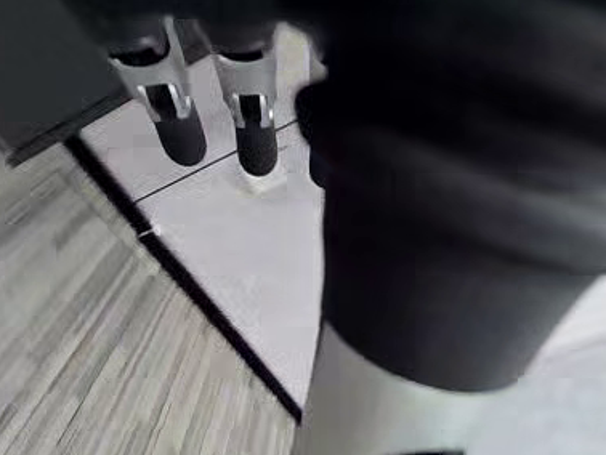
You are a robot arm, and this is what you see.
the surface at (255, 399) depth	1.321 metres
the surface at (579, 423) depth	0.991 metres
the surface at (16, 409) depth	0.717 metres
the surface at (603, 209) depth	0.080 metres
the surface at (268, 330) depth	1.197 metres
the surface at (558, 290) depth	0.088 metres
